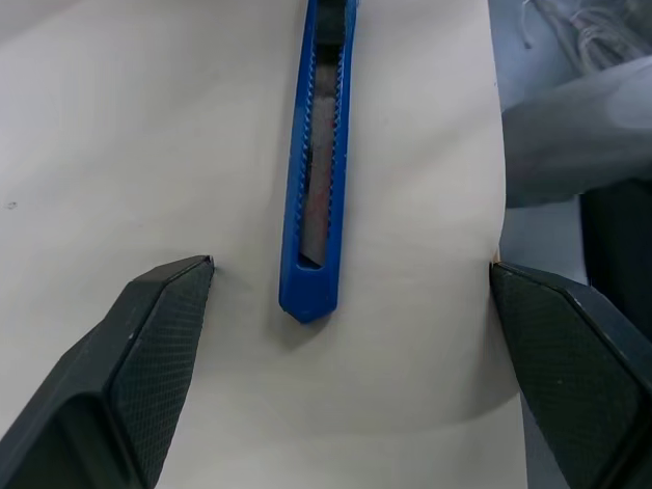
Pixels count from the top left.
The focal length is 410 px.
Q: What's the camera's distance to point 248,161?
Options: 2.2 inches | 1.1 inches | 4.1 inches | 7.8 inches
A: 4.1 inches
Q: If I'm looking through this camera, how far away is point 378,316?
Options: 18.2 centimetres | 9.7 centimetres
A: 9.7 centimetres
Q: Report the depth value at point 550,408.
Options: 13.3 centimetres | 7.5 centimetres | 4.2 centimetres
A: 7.5 centimetres
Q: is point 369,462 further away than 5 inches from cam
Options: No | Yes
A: No
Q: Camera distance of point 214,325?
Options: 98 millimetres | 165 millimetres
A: 98 millimetres
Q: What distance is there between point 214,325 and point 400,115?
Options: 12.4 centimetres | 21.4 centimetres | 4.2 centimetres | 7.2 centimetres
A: 7.2 centimetres
